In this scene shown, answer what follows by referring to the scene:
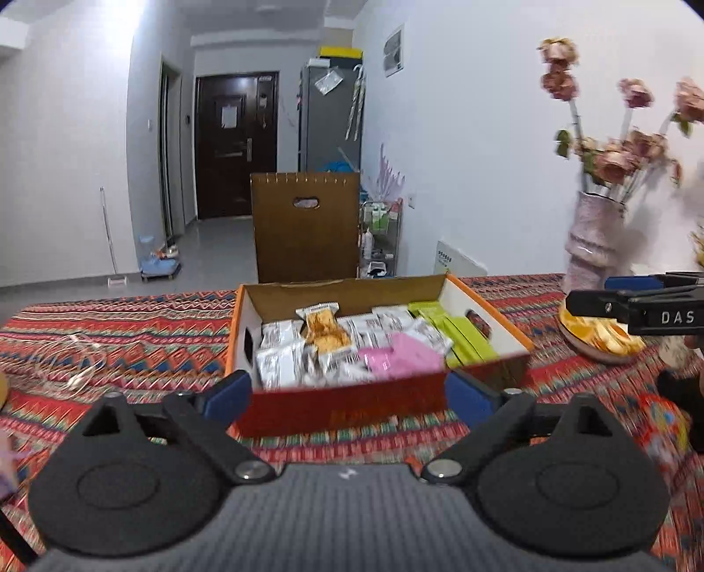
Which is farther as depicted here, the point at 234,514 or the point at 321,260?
the point at 321,260

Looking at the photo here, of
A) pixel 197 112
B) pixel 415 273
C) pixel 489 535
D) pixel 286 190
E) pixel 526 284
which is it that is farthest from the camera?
pixel 197 112

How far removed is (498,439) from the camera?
68 mm

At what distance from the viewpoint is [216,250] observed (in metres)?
3.110

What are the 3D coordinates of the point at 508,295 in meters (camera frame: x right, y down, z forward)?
(0.326, 0.005, 0.618)

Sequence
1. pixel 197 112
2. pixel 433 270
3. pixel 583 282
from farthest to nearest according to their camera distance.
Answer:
pixel 197 112 > pixel 433 270 > pixel 583 282

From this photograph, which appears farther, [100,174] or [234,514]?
[100,174]

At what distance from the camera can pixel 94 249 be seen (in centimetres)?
212.5

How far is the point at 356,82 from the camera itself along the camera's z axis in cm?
250.5

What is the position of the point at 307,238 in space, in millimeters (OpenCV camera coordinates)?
(-147, -192, 1139)

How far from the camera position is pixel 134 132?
2020mm

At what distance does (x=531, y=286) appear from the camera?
2.184 feet

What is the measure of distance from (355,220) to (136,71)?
2392 mm

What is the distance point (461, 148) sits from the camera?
4.212ft

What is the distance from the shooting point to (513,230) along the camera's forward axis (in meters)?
1.024

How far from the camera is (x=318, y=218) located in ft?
3.709

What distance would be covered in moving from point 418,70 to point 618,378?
1823 mm

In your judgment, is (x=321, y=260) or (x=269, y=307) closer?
(x=269, y=307)

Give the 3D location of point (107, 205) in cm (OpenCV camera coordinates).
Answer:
(-193.1, -69.4, 202.6)

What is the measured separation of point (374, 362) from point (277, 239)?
0.850m

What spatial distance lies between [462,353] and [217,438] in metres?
0.363

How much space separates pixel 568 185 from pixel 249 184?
13.912ft
